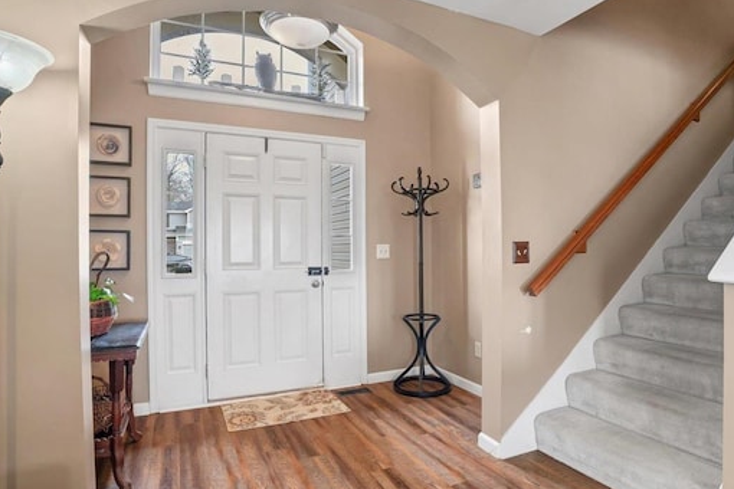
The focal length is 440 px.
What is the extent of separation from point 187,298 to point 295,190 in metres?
1.21

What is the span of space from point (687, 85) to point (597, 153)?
1123 mm

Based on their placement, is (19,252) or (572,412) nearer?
(19,252)

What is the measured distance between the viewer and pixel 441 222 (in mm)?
4020

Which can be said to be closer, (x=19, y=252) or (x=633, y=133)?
(x=19, y=252)

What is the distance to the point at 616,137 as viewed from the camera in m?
2.87

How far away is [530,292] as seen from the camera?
2.50 meters

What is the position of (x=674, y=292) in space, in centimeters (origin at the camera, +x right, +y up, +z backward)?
(199, -31, -277)

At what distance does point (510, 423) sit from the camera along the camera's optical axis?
2474 mm

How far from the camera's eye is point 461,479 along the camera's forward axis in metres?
2.23

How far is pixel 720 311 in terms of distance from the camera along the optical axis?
2521mm

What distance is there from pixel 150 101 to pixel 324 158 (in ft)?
4.48

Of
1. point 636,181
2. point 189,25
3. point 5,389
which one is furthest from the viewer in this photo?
point 189,25

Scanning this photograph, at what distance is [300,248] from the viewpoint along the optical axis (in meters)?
3.72

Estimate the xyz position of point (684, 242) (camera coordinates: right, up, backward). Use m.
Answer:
(2.31, 0.01, -3.12)

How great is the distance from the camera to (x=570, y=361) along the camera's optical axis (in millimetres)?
2684

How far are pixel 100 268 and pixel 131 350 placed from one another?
3.79ft

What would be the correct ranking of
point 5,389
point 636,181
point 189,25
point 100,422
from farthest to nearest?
point 189,25, point 636,181, point 100,422, point 5,389

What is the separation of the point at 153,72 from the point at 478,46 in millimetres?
2389

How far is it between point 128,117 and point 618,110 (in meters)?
3.38

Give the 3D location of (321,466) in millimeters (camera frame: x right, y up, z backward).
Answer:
(-249, -1235, -2411)

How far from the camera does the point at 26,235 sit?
1602mm

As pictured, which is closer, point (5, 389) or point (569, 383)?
point (5, 389)
